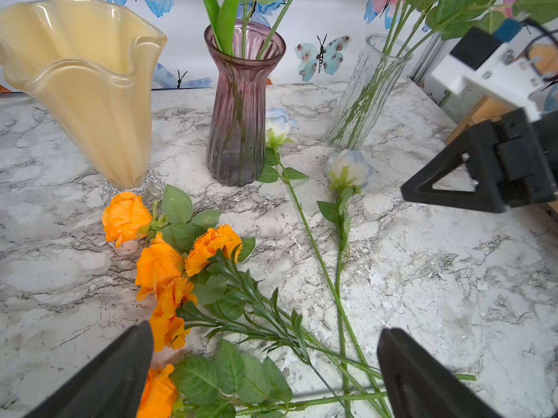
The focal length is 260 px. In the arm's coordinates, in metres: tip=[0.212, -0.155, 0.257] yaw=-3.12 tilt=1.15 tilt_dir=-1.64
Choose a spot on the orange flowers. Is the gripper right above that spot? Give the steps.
Orange flowers: at (156, 262)
Going straight down, the gripper lands at: (224, 386)
Gap right in the picture ≈ -0.091 m
Gap up in the picture ≈ 0.109 m
Picture right, in the arm's axes = (cos(yaw), sin(yaw)) = (cos(-3.12), sin(-3.12)) = (-1.000, -0.022)
Picture up, in the arm's axes = (-sin(yaw), cos(yaw)) = (0.022, -1.000)
Move = gap right × picture right + gap up × picture up = -0.091 × (-1.000, -0.022) + 0.109 × (0.022, -1.000) = (0.093, -0.107) m
Target = tip + move = (0.212, -0.155) + (0.093, -0.107) = (0.305, -0.262) m
Length of the move = √(0.093² + (-0.107)²) = 0.142 m
Lined up (within 0.02 m)? 0.142 ≥ 0.02, so no
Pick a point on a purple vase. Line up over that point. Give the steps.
Purple vase: at (238, 111)
Going straight down, the gripper lands at: (224, 386)
Gap right in the picture ≈ -0.013 m, after correcting for the viewing angle (in raw pixels, the point is right of the landing spot)
Gap up in the picture ≈ 0.278 m
Picture right, in the arm's axes = (cos(yaw), sin(yaw)) = (cos(-3.12), sin(-3.12)) = (-1.000, -0.022)
Picture up, in the arm's axes = (-sin(yaw), cos(yaw)) = (0.022, -1.000)
Move = gap right × picture right + gap up × picture up = -0.013 × (-1.000, -0.022) + 0.278 × (0.022, -1.000) = (0.019, -0.278) m
Target = tip + move = (0.212, -0.155) + (0.019, -0.278) = (0.231, -0.433) m
Length of the move = √(0.019² + (-0.278)²) = 0.279 m
Lined up before moving (within 0.02 m)? 0.279 ≥ 0.02, so no
